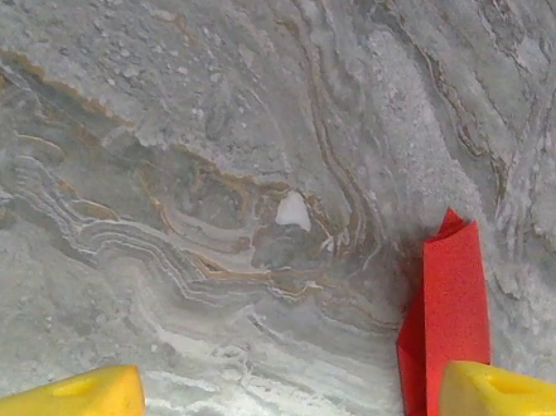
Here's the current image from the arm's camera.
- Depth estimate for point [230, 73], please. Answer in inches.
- ~8.7 in
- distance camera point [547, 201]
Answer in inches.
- ~16.0 in
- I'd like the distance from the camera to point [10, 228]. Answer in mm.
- ~164 mm
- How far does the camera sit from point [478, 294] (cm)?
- ~31.0 cm
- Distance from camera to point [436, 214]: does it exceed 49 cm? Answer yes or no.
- No
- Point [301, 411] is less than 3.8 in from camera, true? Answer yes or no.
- No
